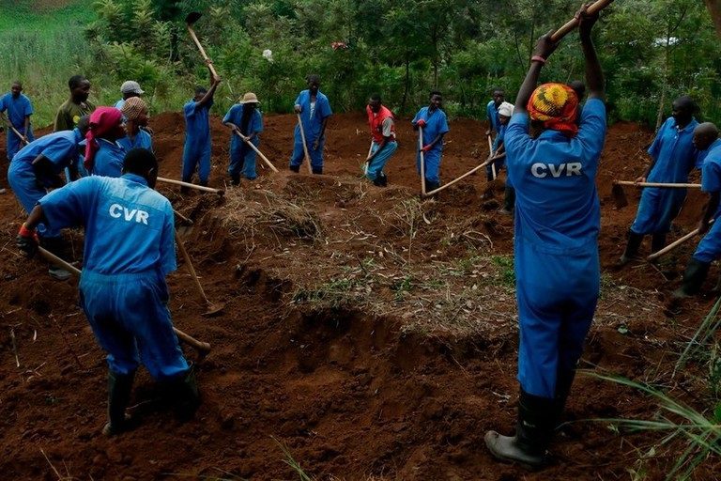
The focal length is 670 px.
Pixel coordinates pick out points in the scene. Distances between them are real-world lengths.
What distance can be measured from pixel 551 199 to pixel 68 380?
3463 mm

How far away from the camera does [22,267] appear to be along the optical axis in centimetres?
645

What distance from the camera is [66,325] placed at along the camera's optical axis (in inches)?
219

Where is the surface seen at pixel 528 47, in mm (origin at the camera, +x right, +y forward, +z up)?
(3508, 13992, 4039)

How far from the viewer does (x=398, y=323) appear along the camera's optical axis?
4852mm

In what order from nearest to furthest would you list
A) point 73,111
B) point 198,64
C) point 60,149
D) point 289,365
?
point 289,365, point 60,149, point 73,111, point 198,64

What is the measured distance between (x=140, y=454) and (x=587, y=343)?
300 cm

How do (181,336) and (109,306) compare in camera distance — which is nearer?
(109,306)

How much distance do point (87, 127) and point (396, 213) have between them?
10.8 ft

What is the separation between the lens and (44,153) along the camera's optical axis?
5.89 meters

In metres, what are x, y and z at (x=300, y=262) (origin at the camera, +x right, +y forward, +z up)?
(-0.56, 6.25, -0.21)

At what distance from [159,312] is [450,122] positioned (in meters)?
12.0

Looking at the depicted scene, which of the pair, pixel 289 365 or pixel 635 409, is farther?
pixel 289 365

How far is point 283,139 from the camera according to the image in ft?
45.8

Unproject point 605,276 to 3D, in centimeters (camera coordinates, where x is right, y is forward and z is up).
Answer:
(219, 599, -32)

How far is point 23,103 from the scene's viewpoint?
1061cm

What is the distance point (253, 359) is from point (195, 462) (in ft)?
4.24

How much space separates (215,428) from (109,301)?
1050 mm

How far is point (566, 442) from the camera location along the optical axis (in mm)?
3635

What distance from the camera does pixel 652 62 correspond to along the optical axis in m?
11.9

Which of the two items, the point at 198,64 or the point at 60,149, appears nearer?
the point at 60,149

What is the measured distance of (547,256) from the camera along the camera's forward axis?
324cm

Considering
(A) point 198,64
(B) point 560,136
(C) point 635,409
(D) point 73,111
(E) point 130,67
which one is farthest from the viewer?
(A) point 198,64
